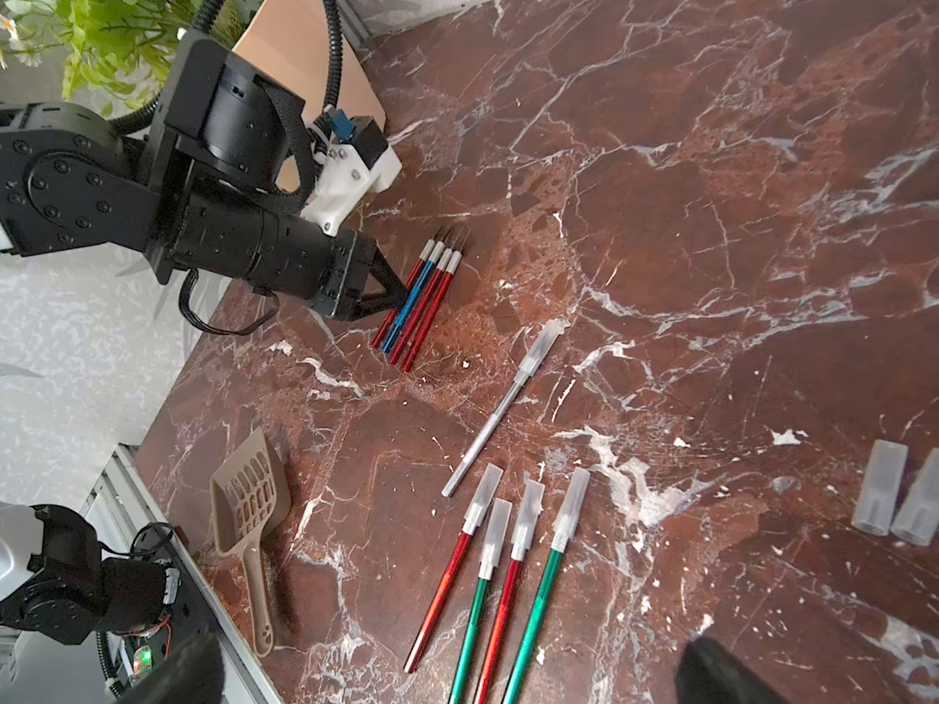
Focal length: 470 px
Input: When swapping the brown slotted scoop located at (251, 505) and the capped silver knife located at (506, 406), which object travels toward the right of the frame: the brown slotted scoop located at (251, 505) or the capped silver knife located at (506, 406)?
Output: the brown slotted scoop
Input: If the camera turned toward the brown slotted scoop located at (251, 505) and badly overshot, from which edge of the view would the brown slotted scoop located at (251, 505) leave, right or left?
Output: right
